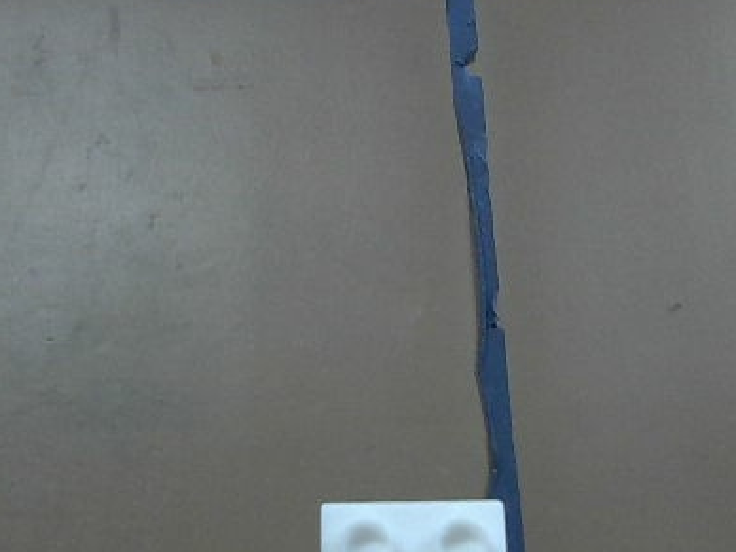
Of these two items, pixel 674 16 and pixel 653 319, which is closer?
pixel 653 319

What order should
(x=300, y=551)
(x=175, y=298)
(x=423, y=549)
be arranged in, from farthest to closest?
1. (x=175, y=298)
2. (x=300, y=551)
3. (x=423, y=549)

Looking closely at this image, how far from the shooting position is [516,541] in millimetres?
247

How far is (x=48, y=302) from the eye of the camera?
0.27 metres

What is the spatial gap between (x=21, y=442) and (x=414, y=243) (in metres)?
0.13

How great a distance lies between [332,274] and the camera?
0.899 feet

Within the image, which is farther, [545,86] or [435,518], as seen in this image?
[545,86]

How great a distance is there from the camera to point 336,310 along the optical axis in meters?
0.27

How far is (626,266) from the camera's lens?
10.99 inches

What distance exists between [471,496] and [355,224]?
0.299 ft

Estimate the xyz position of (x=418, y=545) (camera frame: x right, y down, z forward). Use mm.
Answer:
(9, 46, 149)

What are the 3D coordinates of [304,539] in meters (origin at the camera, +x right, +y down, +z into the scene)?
(-0.018, 0.074, 0.245)

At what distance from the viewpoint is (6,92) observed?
29.3cm

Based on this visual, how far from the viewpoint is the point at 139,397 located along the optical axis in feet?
0.84

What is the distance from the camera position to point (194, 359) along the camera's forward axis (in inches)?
10.33

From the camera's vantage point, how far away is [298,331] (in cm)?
26.7

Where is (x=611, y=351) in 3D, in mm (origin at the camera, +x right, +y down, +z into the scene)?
(74, 23, 269)

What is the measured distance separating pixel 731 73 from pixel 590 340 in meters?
0.11

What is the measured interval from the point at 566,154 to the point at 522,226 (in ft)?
0.10

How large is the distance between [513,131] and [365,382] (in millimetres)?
99

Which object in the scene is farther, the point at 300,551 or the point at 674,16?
the point at 674,16

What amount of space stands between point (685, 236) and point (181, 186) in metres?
0.16

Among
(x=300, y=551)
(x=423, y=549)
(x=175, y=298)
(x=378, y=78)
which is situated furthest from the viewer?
(x=378, y=78)
